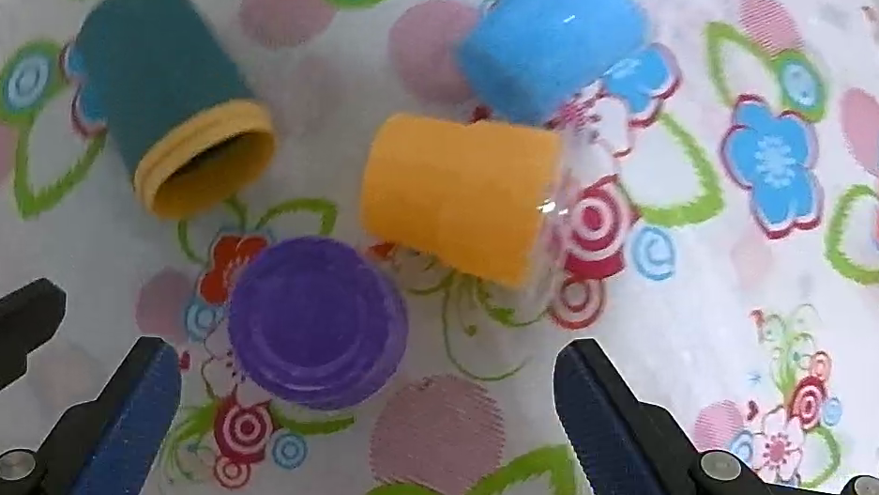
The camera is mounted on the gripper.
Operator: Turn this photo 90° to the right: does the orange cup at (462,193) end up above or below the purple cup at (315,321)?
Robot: Below.
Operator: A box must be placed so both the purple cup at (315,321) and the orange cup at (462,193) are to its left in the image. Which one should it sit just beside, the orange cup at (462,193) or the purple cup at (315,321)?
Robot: The orange cup.
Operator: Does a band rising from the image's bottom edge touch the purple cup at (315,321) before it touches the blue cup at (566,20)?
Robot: Yes.
